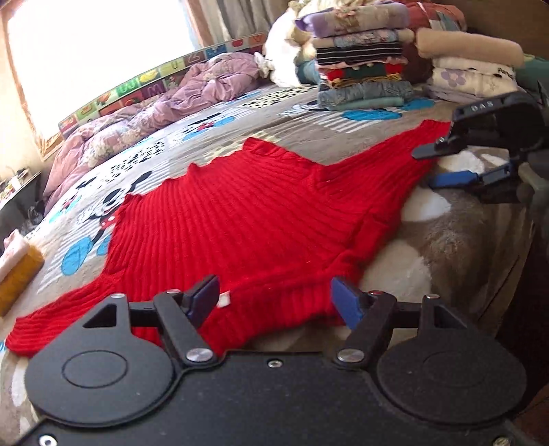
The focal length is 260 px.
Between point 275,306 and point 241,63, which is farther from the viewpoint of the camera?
point 241,63

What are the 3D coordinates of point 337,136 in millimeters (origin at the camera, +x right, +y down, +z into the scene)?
(101, -140, 401)

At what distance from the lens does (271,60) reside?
46.00 inches

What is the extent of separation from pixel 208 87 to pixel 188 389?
5.371 ft

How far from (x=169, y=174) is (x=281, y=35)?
2.909ft

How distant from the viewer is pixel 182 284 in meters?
0.204

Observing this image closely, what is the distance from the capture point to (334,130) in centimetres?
43.4

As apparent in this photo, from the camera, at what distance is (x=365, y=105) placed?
511 mm

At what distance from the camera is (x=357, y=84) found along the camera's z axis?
0.492m

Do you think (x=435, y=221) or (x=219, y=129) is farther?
(x=219, y=129)

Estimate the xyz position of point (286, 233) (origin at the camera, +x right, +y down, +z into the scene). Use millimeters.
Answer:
(9, 11, 224)

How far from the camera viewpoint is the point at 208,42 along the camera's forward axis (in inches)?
59.71

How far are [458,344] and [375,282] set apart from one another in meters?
0.121

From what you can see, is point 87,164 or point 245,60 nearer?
point 87,164

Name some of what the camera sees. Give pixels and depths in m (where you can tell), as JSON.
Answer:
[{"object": "red sweater", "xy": [261, 220], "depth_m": 0.249}, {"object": "small white label", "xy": [224, 299]}, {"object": "cartoon-print bed cover", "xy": [446, 240], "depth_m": 0.182}]

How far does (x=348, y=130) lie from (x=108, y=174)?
0.883m

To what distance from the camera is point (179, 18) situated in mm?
1411

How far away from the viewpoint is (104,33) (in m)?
1.131
